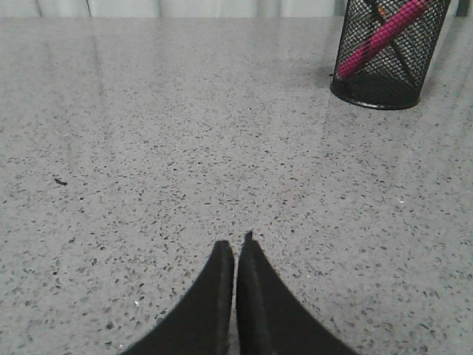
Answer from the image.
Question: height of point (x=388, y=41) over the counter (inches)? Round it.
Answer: ~2 inches

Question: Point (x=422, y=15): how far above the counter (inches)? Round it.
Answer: ~3 inches

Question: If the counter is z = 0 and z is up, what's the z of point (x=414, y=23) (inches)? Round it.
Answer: ~3 inches

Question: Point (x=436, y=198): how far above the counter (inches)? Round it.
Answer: ~0 inches

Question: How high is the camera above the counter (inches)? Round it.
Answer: ~5 inches

